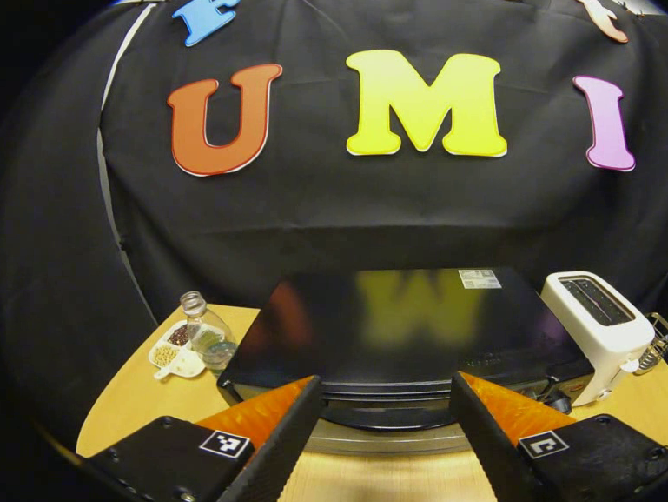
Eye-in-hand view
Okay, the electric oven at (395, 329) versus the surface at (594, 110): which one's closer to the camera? the electric oven at (395, 329)
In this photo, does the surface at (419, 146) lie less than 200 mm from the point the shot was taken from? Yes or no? no
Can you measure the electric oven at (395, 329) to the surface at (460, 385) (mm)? about 123 mm
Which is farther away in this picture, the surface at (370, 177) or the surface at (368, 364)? the surface at (370, 177)
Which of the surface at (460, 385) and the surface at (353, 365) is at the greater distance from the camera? the surface at (353, 365)
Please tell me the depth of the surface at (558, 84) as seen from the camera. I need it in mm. about 354 mm
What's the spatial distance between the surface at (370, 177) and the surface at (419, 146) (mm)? about 119 mm
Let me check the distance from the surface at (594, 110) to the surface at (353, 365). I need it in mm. about 741 mm
